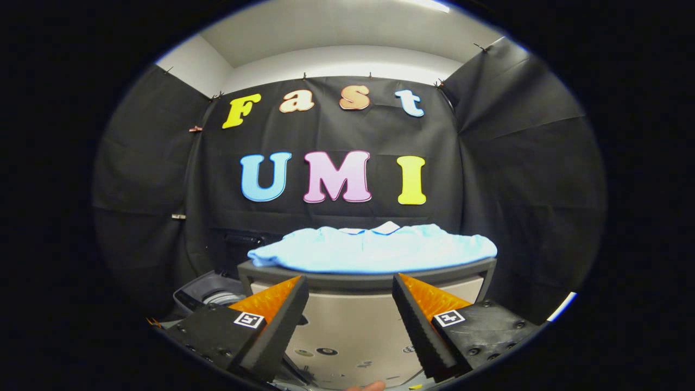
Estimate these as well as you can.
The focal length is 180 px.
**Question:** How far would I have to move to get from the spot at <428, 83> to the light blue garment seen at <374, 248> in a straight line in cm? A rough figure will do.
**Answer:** Around 184 cm

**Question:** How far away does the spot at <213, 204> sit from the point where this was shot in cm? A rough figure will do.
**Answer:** Around 114 cm

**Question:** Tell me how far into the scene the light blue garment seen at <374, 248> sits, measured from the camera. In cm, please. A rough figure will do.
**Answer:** Around 38 cm

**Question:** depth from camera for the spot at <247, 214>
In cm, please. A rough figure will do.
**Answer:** Around 116 cm

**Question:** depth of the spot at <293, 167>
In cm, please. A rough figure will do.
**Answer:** Around 119 cm

